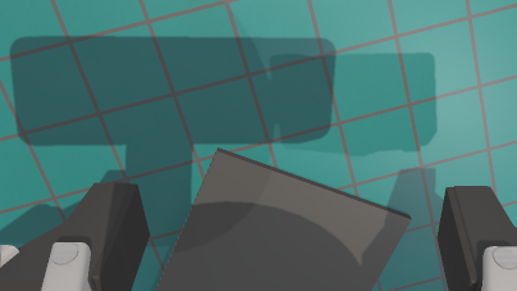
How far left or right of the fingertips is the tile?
0.7 cm left
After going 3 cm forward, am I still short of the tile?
no
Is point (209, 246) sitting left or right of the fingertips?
left
